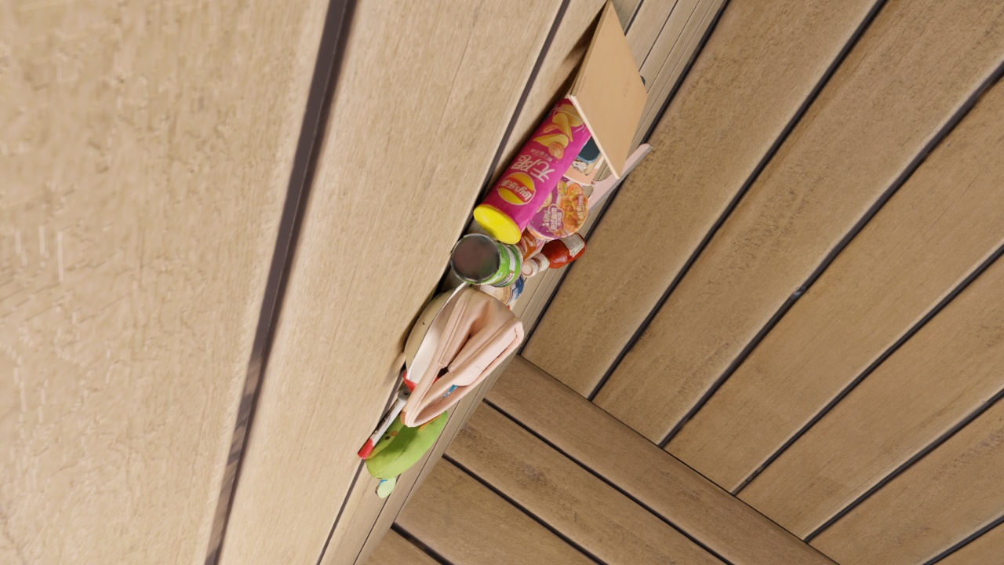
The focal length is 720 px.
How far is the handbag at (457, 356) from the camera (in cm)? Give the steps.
Edges: (402, 423), (512, 312)
True size across the view ≈ 23.6 cm
Size in pixels = √((512 - 402)² + (423 - 312)²) = 156 px
Distance = focal length × true size / size in pixels = 720 × 23.6 / 156 = 108.9 cm
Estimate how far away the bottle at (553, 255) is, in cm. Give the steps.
Edges: (521, 267), (585, 243)
True size across the view ≈ 13.4 cm
Size in pixels = √((585 - 521)² + (267 - 243)²) = 68 px
Distance = focal length × true size / size in pixels = 720 × 13.4 / 68 = 141.9 cm
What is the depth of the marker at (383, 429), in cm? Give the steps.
Edges: (406, 392), (361, 458)
True size across the view ≈ 14.0 cm
Size in pixels = √((406 - 361)² + (458 - 392)²) = 80 px
Distance = focal length × true size / size in pixels = 720 × 14.0 / 80 = 126.0 cm
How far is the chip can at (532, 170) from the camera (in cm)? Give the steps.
Edges: (579, 115), (488, 234)
True size across the view ≈ 20.3 cm
Size in pixels = √((579 - 488)² + (234 - 115)²) = 150 px
Distance = focal length × true size / size in pixels = 720 × 20.3 / 150 = 97.4 cm
